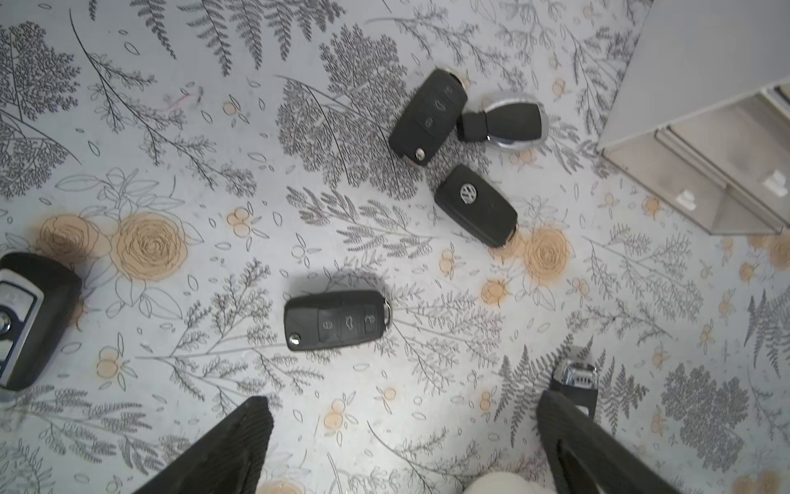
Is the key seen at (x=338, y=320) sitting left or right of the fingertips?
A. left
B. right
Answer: A
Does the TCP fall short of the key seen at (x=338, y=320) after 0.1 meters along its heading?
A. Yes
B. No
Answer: B
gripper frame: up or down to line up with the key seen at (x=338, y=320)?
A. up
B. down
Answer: B
